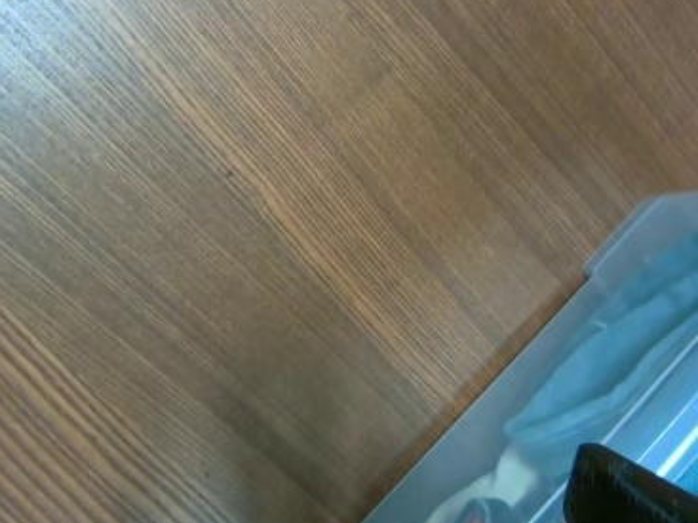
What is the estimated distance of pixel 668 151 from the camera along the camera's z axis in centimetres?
39.1

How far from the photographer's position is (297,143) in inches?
12.30

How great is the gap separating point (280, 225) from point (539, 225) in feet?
0.496

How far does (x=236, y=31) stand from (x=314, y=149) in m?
0.069

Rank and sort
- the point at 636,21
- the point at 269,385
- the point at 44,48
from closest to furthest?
the point at 44,48, the point at 269,385, the point at 636,21

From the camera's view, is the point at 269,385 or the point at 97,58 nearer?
the point at 97,58

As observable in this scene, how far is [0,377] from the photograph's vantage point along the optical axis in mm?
276

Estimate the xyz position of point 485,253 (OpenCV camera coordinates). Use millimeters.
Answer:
(75, -4, 356)

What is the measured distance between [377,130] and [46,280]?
18.2cm

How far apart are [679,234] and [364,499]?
217 millimetres

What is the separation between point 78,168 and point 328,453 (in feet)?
0.646

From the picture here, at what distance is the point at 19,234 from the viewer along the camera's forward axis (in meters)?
0.272

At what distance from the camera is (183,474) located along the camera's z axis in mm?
311

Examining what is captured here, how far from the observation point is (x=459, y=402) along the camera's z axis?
14.19 inches

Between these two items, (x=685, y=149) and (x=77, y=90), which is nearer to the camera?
(x=77, y=90)

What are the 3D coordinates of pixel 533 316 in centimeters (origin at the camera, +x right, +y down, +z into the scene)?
(10.4, 3.2, 37.0)

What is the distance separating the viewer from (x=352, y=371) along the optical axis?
33.7 cm

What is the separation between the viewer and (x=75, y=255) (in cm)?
28.1

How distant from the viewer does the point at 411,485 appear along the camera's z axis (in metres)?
0.349

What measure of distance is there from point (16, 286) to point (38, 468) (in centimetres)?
9.1

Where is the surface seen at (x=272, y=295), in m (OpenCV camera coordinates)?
(-0.040, 0.018, 0.317)

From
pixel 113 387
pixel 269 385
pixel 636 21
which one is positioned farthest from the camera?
pixel 636 21

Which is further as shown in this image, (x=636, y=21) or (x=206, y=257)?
(x=636, y=21)
